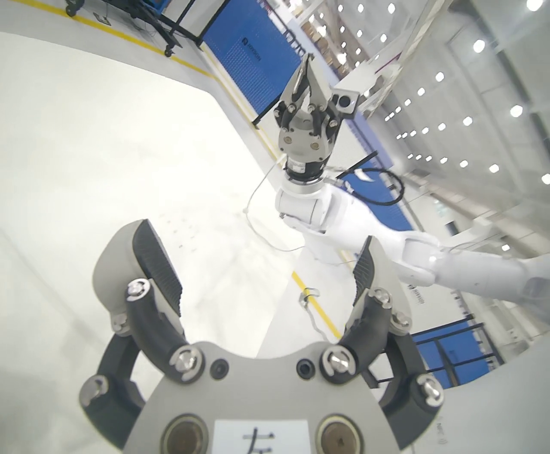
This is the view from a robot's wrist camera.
- does the camera sit more than 0.28m from the point at (191, 200)
[A] No
[B] Yes
- B
- Give the depth of the point at (453, 24) relative to the camera.
[A] 3.45m
[B] 1.94m
[C] 1.09m
[D] 0.61m
- A
- Which is nearer to the camera, would you say: the point at (268, 44) or the point at (438, 85)?
[A] the point at (438, 85)
[B] the point at (268, 44)
- B
